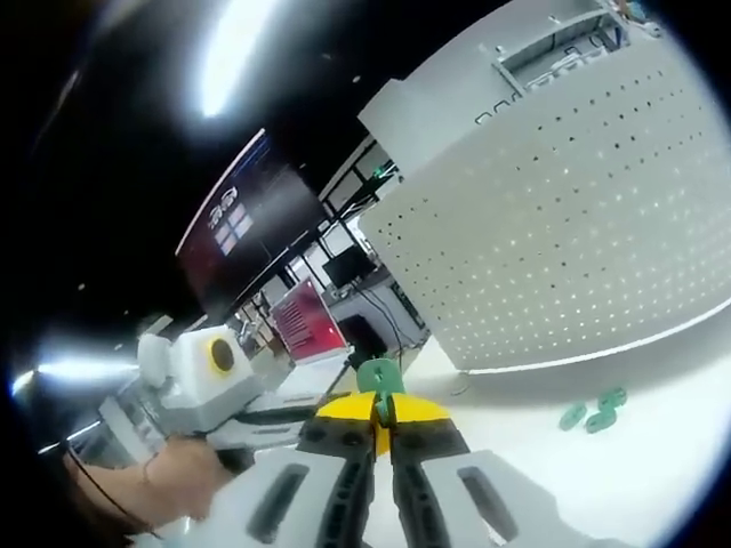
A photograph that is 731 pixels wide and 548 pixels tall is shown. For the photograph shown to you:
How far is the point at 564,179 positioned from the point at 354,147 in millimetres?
4039

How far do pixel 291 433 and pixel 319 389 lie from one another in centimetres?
51.9

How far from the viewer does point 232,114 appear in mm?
1505

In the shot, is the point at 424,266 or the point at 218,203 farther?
the point at 218,203

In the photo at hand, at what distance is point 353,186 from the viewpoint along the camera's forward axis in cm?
428.4

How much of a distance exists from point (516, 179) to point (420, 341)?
2.55 m

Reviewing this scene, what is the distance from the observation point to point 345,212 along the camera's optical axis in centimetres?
470.5

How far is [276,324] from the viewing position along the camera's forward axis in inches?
34.23

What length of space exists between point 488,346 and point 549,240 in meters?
0.22

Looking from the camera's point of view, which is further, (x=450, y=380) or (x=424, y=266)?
(x=450, y=380)

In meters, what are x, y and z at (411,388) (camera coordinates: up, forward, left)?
(-0.257, 0.532, -0.075)

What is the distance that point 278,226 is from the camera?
576mm

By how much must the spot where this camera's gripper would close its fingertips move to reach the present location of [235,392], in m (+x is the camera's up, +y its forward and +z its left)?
(-0.022, 0.005, 0.111)

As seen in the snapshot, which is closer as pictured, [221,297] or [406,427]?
[406,427]

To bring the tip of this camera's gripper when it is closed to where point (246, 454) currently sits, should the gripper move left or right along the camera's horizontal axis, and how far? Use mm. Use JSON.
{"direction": "left", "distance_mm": 89}

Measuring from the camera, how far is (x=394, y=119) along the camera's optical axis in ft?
8.01

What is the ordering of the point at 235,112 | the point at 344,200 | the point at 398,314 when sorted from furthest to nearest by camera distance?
the point at 344,200 → the point at 398,314 → the point at 235,112

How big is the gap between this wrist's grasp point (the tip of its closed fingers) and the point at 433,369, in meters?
0.47

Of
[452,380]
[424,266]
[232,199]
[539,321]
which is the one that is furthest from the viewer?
[232,199]

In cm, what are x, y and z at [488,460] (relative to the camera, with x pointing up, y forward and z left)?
(-5.1, 4.9, -3.1)

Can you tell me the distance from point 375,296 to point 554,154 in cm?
243.8

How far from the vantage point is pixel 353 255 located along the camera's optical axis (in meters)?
3.20

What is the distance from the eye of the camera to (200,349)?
0.390 feet

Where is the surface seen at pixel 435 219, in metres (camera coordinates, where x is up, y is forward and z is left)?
(0.084, 0.320, -0.076)

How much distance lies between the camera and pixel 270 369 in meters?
3.96

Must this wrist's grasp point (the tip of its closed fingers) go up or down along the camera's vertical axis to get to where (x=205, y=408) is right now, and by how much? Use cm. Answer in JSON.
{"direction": "down", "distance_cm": 2.1}

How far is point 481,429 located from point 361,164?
4.27 meters
